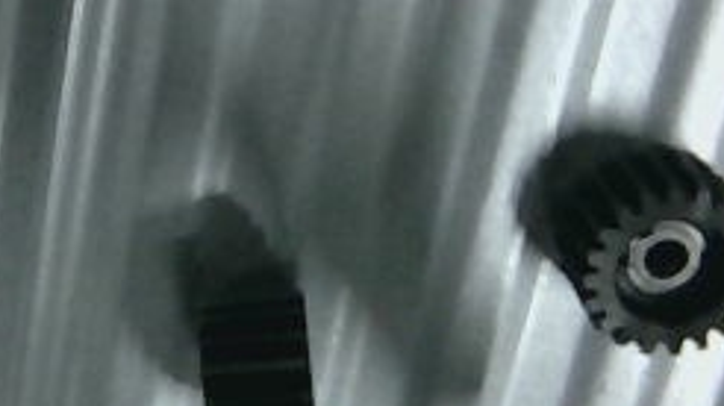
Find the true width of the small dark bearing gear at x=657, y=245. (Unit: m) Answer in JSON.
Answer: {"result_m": 0.020}
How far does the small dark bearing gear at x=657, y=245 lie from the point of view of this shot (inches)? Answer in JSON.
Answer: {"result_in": 6.1}
